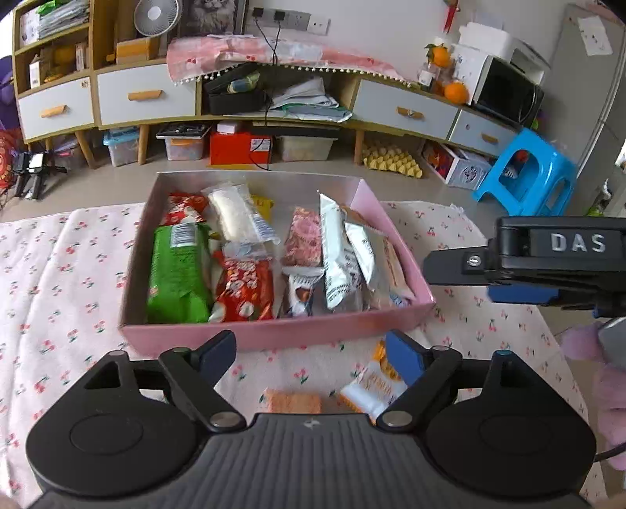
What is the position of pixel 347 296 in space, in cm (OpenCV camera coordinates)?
(2.9, 2.4, 22.7)

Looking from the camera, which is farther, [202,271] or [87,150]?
[87,150]

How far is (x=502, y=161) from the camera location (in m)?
1.048

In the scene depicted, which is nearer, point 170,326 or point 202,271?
point 170,326

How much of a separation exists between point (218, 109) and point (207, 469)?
100.7 cm

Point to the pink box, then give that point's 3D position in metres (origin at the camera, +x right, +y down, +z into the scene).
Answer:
(274, 337), at (-0.026, 0.051, 0.206)

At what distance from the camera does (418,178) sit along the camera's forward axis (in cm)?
120.3

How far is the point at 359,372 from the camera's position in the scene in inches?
8.82

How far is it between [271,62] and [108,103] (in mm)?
567

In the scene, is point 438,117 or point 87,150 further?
point 438,117

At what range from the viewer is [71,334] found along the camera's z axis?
18.3cm

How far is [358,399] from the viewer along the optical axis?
0.647 ft

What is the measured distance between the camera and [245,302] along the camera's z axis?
21.0 centimetres

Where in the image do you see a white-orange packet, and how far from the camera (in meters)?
(372,388), 0.203 meters

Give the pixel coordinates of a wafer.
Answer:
[292, 401]

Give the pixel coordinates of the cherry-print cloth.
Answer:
(59, 274)

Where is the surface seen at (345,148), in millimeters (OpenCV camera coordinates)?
(156, -522, 1210)

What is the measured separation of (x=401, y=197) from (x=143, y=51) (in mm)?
1064

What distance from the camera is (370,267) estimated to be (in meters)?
0.235

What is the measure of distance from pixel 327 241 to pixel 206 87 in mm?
821

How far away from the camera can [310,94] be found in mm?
901
